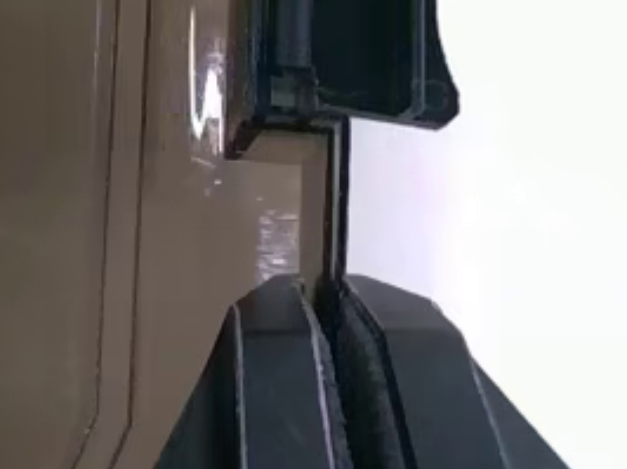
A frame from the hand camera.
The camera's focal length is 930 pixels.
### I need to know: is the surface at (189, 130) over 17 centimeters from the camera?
no

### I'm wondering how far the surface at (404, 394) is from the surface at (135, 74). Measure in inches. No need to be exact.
about 3 inches

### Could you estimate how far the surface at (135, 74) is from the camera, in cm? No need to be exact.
about 13 centimeters

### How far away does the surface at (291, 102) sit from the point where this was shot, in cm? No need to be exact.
about 10 centimeters

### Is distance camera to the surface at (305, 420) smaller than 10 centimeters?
yes

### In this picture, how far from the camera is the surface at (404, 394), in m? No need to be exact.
about 0.07 meters

